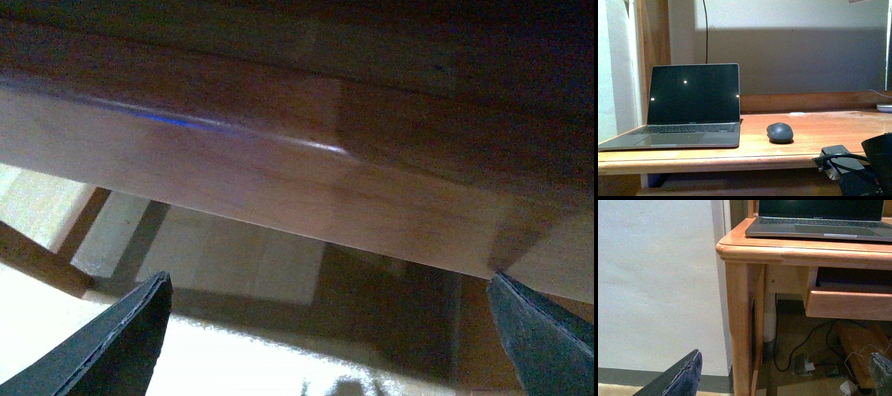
Right now, the desk leg at x=740, y=349 is 0.331 m from the gripper tips.
